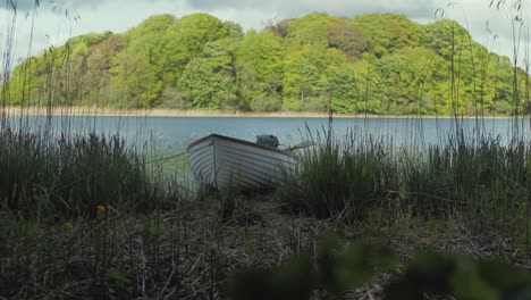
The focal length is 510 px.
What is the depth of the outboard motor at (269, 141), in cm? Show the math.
Endpoints: (255, 137), (279, 142)
True size ≈ 30.5 cm
Apparent size = √((279 − 255)² + (142 − 137)²) = 25 px
Depth = focal length × true size / apparent size = 510 × 30.5 / 25 = 622.2 cm
